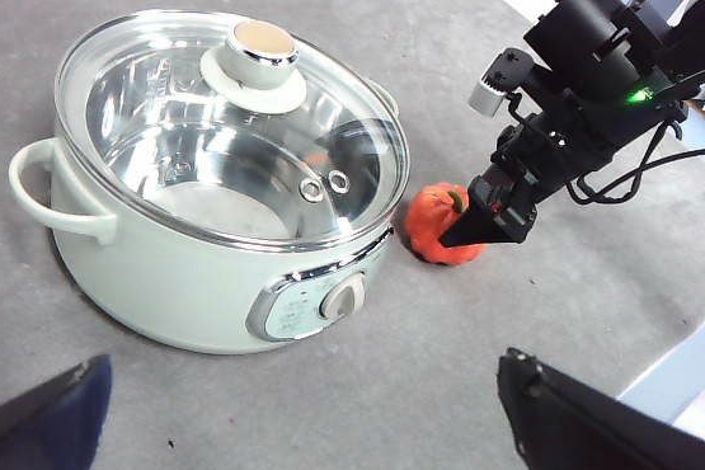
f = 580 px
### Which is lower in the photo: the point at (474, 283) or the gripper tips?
the gripper tips

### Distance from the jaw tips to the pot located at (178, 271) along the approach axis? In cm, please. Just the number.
20.1

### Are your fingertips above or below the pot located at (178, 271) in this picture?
below

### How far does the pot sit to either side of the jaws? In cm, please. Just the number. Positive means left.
7.6

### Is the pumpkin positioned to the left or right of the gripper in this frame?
right

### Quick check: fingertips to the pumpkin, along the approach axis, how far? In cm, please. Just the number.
39.1

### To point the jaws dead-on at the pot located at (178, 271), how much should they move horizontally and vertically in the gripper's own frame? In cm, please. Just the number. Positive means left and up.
7.6, -5.7

